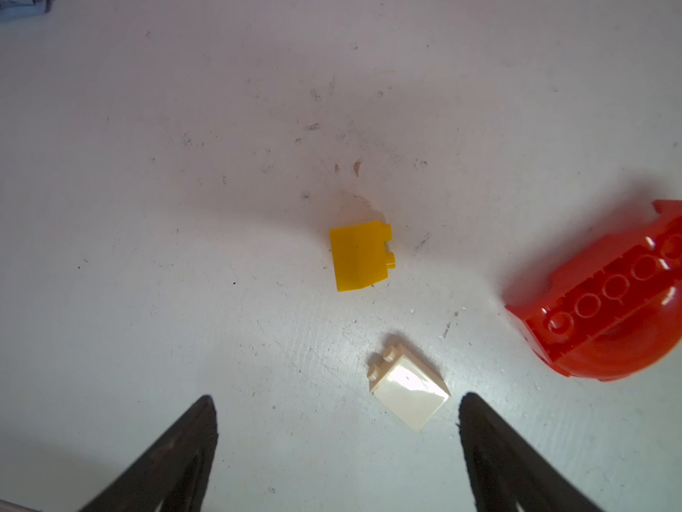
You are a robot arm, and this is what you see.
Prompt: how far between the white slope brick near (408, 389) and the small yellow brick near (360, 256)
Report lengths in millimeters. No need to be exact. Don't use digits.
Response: Eighty-five millimetres

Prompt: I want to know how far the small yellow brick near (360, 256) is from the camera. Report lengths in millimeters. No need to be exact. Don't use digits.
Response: One hundred fifty millimetres

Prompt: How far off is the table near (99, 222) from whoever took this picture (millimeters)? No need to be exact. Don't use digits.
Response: One hundred eighty-five millimetres

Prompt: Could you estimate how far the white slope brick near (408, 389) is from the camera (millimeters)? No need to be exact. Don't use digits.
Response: One hundred seventy-five millimetres

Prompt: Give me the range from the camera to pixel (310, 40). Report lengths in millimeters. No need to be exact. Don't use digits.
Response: One hundred sixty-three millimetres

